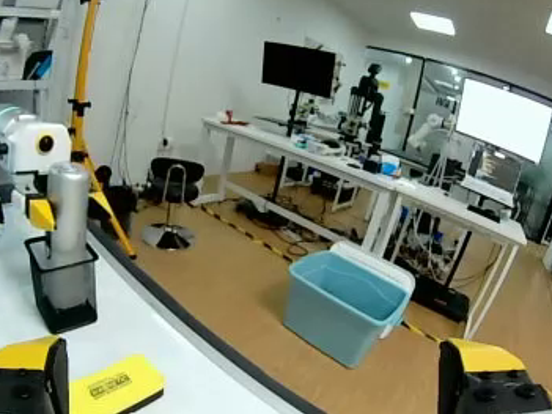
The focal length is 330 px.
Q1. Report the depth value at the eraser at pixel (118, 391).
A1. 0.8 feet.

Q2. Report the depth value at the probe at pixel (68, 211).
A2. 1.0 feet.

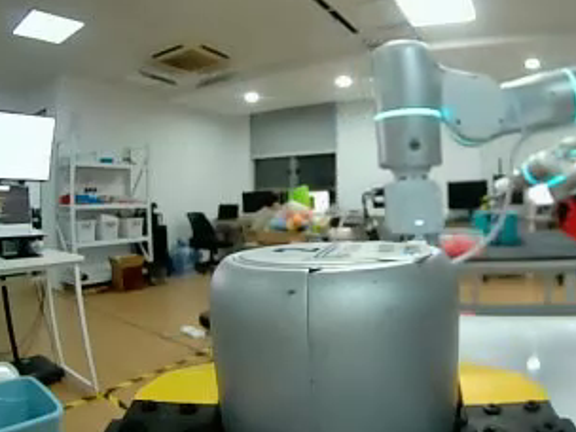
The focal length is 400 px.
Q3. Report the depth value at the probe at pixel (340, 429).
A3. 0.2 feet.

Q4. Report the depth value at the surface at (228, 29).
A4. 11.3 feet.

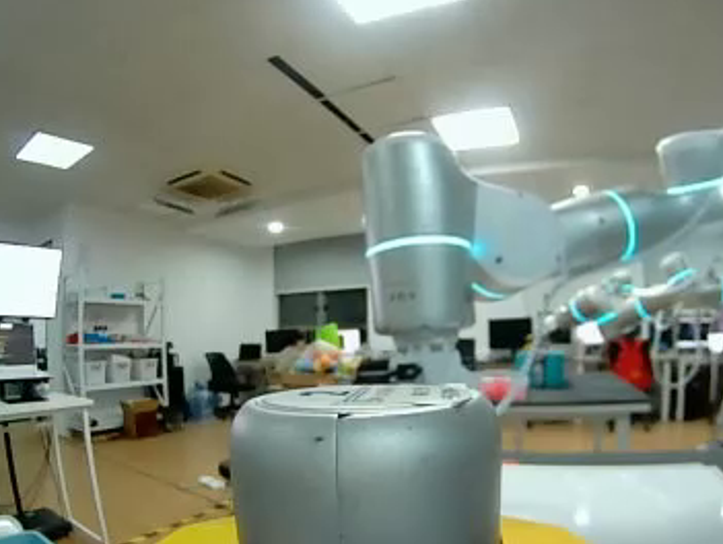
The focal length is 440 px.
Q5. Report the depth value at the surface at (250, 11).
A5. 6.3 feet.

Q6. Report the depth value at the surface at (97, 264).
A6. 14.1 feet.

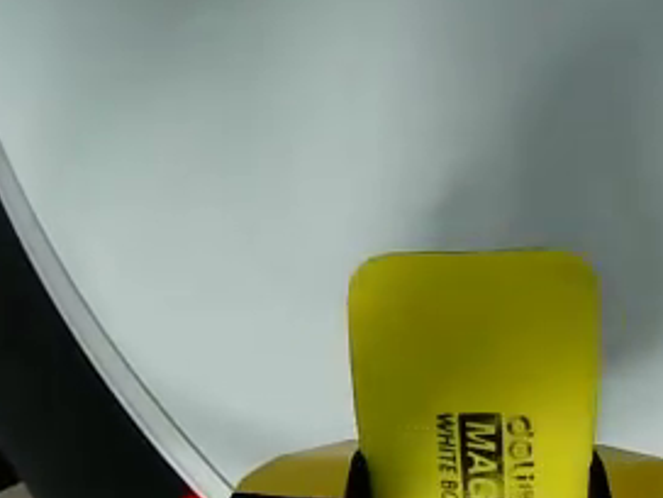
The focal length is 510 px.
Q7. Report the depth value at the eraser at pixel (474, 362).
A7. 0.3 feet.

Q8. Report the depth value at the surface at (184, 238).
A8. 0.6 feet.

